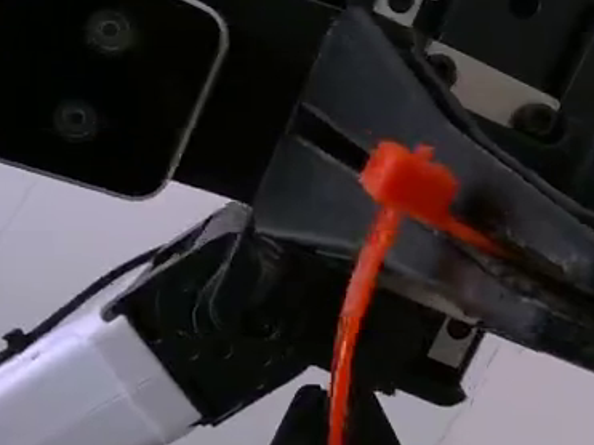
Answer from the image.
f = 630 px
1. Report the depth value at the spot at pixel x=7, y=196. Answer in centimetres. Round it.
About 78 centimetres from the camera.
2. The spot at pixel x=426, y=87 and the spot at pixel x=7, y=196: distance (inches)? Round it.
Somewhere around 30 inches.
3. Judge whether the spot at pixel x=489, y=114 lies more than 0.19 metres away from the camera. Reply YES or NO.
NO
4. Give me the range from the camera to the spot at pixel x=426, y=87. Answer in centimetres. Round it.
I'd estimate 10 centimetres.
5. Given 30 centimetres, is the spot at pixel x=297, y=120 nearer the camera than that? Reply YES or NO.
YES
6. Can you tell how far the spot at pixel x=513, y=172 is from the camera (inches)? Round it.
Roughly 3 inches.
